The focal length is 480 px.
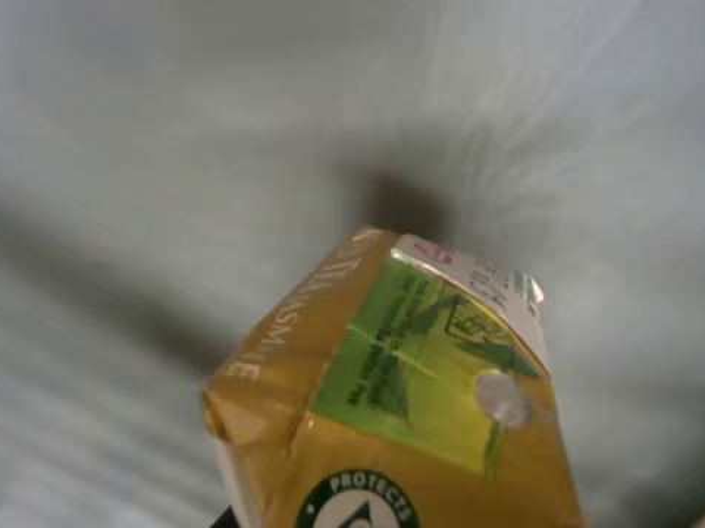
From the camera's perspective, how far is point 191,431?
19.2cm

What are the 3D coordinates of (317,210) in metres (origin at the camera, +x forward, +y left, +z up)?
(0.152, 0.011, 0.017)

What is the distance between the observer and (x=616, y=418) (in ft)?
0.548

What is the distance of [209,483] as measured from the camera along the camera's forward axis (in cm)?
20.2

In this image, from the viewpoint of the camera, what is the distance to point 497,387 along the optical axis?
0.070 metres

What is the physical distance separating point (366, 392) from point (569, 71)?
114 millimetres

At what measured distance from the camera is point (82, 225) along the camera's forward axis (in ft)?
0.537

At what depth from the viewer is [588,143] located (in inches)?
5.34

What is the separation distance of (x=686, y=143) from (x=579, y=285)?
5.1cm

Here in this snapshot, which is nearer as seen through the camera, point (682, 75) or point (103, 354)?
point (682, 75)

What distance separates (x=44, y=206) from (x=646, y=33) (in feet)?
0.626

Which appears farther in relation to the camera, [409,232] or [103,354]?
[103,354]

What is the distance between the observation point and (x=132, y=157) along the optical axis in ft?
0.502

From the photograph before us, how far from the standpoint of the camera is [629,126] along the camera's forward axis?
0.133 meters

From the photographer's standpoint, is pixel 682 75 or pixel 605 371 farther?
pixel 605 371

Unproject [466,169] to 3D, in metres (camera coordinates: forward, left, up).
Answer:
(0.142, -0.034, 0.028)

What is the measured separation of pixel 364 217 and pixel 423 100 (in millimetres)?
39

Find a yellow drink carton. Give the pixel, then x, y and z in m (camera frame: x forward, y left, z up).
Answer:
(397,396), at (0.062, -0.006, -0.017)
